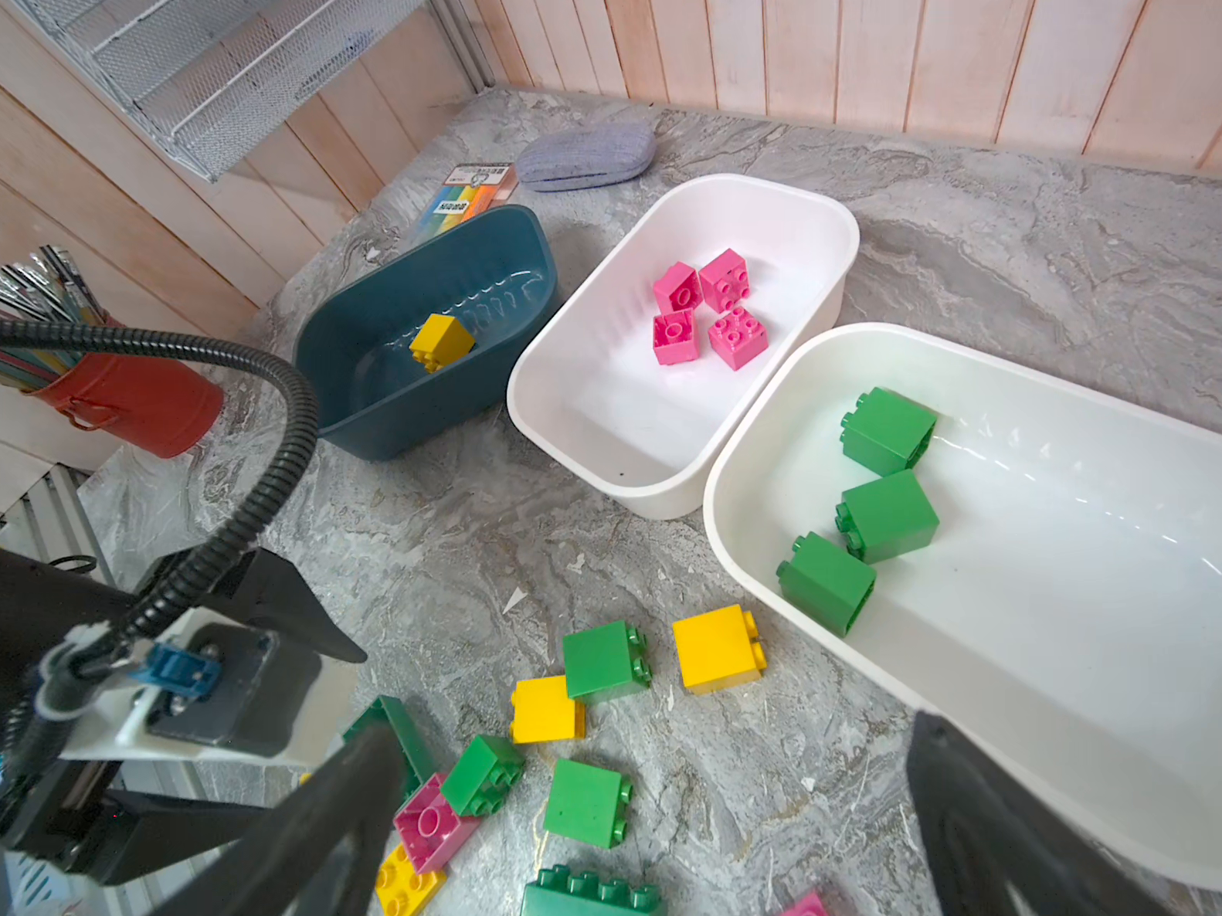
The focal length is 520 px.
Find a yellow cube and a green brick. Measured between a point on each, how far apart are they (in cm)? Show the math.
Yellow cube: pixel (720, 651), depth: about 27.0 cm
Green brick: pixel (829, 581), depth: about 26.6 cm
Difference in the image plane: about 6.6 cm
Depth difference = 27.0 - 26.6 = 0.4 cm
Straight-line distance = sqrt(difference in the image plane^2 + depth difference^2) = sqrt(6.6^2 + 0.4^2) = 6.6 cm
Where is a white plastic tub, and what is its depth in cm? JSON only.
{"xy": [1148, 612], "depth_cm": 24.8}
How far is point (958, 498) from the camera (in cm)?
29.7
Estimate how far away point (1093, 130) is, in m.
0.400
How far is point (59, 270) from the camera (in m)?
0.449
